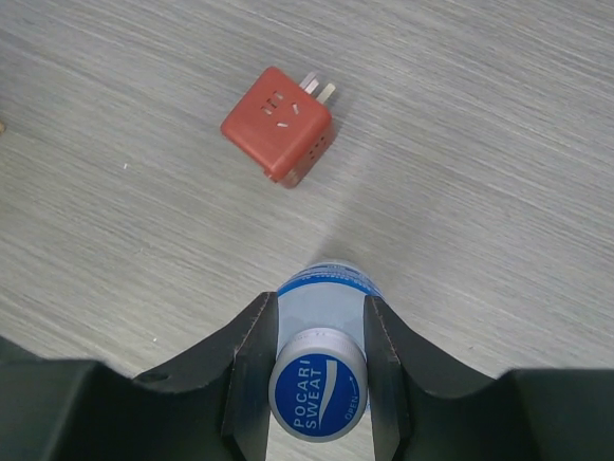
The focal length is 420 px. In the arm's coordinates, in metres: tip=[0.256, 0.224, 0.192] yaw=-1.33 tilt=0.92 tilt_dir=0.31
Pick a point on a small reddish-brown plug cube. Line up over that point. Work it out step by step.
Small reddish-brown plug cube: at (279, 124)
Spot straight below the gripper: (323, 301)
Error right in the image: about -0.040 m
Error up in the image: about 0.108 m
Image right, in the arm's axes = (cos(yaw), sin(yaw)) = (cos(-1.33), sin(-1.33)) = (0.238, -0.971)
Image up, in the arm's axes = (-sin(yaw), cos(yaw)) = (0.971, 0.238)
Move = error right * image right + error up * image up = -0.040 * (0.238, -0.971) + 0.108 * (0.971, 0.238) = (0.095, 0.065) m
Goal = tip + move = (0.256, 0.224) + (0.095, 0.065) = (0.351, 0.289) m
Length of the move = sqrt(0.095^2 + 0.065^2) = 0.115 m
Lined up before moving (within 0.02 m)? 0.115 >= 0.02, so no
